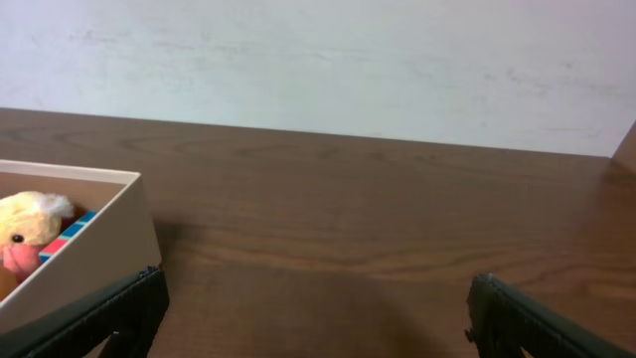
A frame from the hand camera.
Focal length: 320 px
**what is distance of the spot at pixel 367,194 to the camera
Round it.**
45 centimetres.

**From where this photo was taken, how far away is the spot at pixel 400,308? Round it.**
29 centimetres.

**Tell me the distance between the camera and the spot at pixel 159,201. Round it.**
40 centimetres.

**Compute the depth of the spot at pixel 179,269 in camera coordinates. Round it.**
31 centimetres.

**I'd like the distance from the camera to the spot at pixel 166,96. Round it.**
58 centimetres.

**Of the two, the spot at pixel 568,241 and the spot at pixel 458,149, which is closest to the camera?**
The spot at pixel 568,241.

